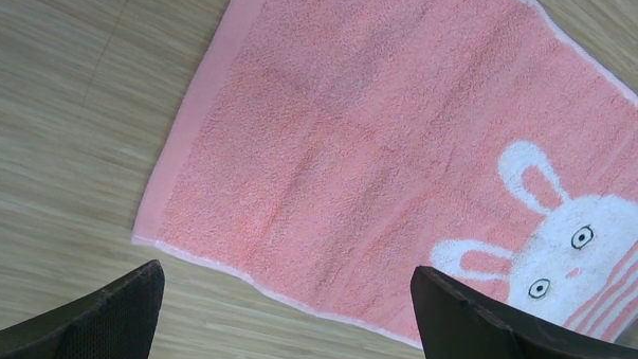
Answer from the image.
Input: State the distance between the gripper fingertips and the white rabbit near (x=566, y=263). Measure in inches.
Output: 11.8 in
Input: If we only count the gripper's forward direction, how far is the towel near (x=387, y=118) from the fingertips? Measure in inches.
Output: 5.0 in
Input: What left-right shift would put the TCP in line with the towel near (x=387, y=118)? Measure in inches.
Output: right by 2.3 in
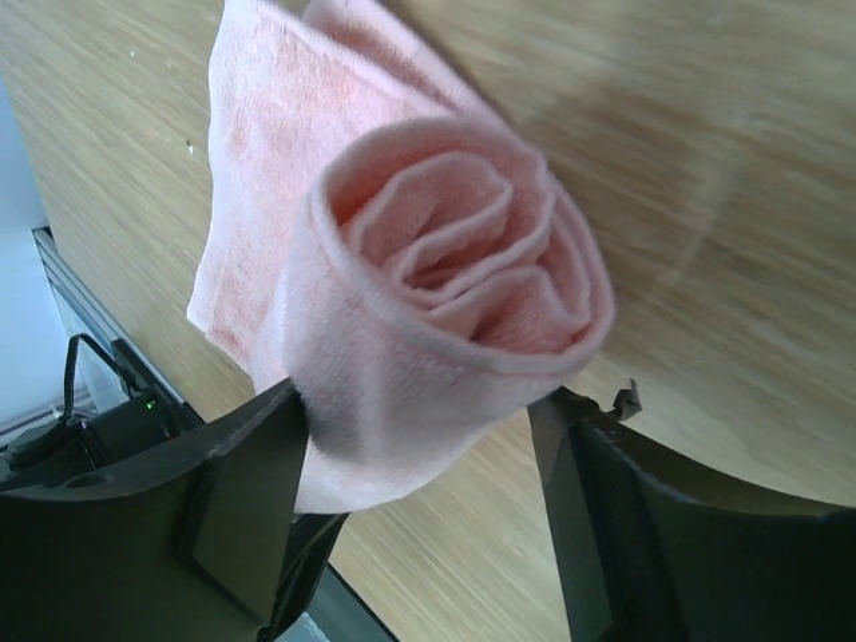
Input: State the distance between the gripper fingertips and the large plain salmon-pink terry towel near (x=399, y=261). Measure in inches.
Output: 2.0 in
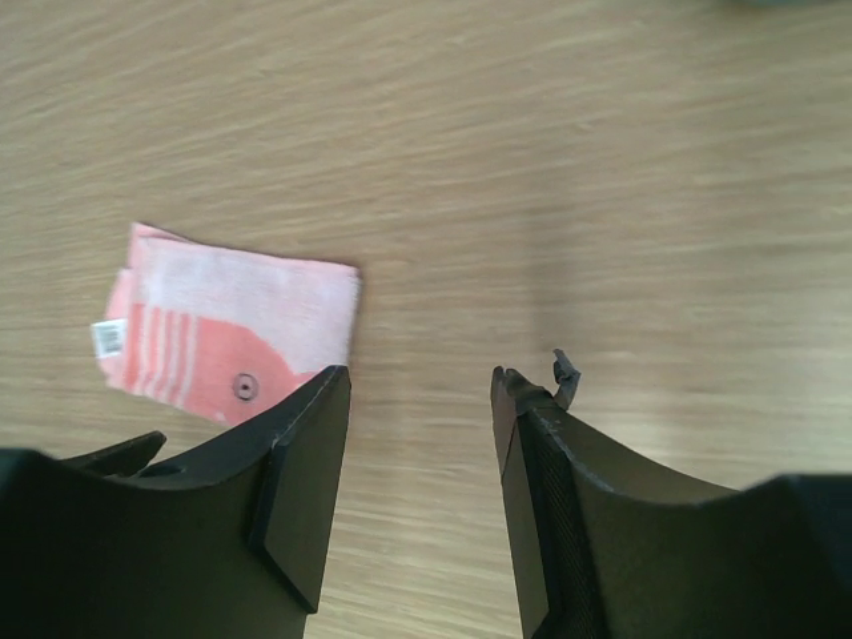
Input: State the distance between the gripper fingertips and the white barcode label near (x=108, y=333). Measure in inches.
Output: 15.8 in
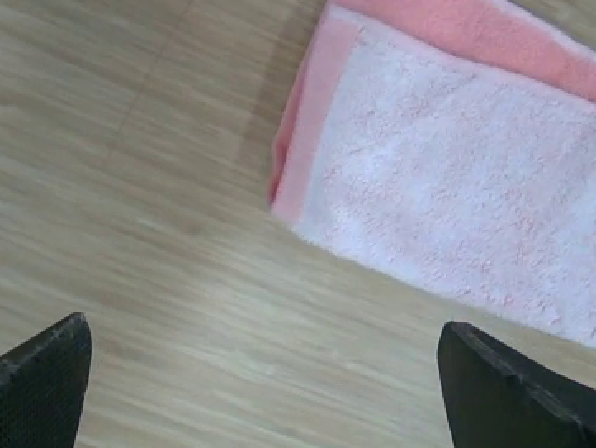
Input: State the distance between the gripper fingertips and the unrolled striped pink towel near (x=461, y=151). Measure in inches.
Output: 7.5 in
